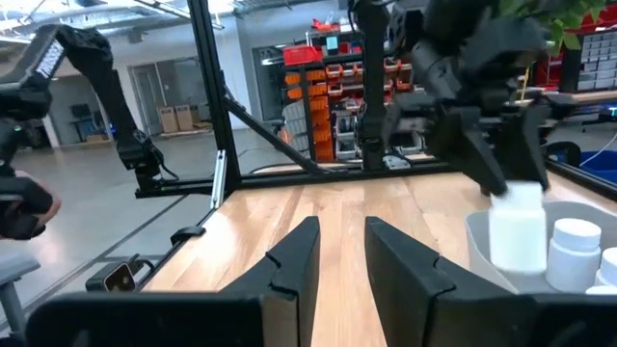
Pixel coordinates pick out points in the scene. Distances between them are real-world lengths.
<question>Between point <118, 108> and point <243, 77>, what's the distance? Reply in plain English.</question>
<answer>About 4.55 m, straight-line.</answer>
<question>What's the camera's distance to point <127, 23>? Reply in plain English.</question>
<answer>Approximately 4.76 m.</answer>
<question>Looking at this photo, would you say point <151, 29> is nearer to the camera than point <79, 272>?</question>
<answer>nope</answer>
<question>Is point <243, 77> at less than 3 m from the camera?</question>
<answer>nope</answer>
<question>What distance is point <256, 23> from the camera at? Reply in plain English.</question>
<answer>It's roughly 4.78 m from the lens.</answer>
